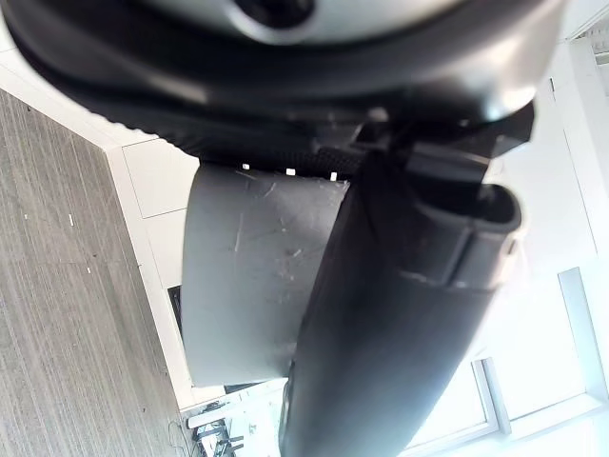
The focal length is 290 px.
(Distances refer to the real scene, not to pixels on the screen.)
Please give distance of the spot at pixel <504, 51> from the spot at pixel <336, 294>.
0.049 m.
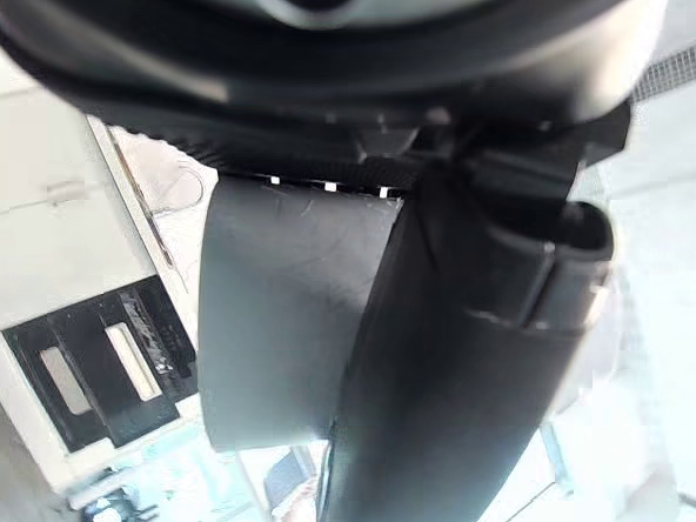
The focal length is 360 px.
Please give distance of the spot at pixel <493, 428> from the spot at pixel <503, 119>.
0.049 m.
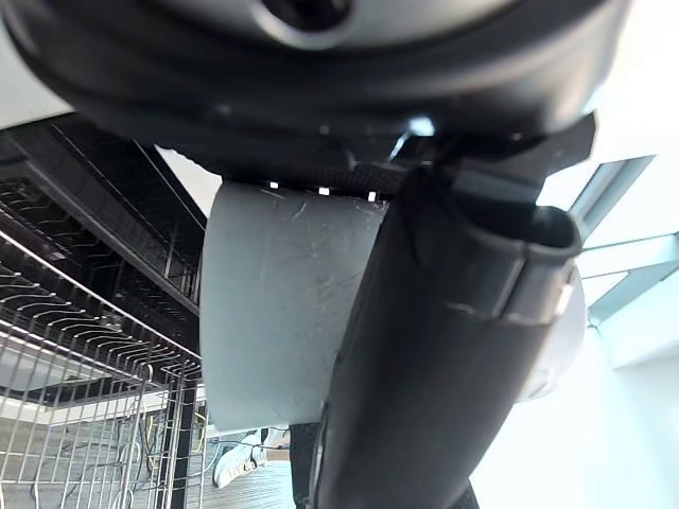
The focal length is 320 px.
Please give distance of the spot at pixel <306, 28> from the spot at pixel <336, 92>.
0.008 m.
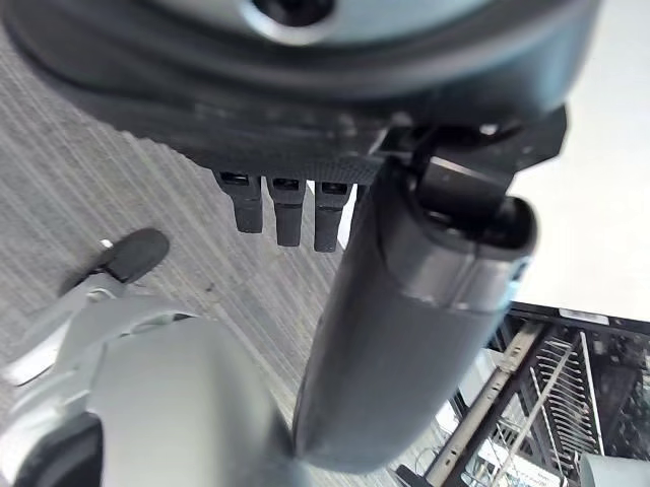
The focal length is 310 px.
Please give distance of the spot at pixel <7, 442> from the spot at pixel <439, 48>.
0.233 m.
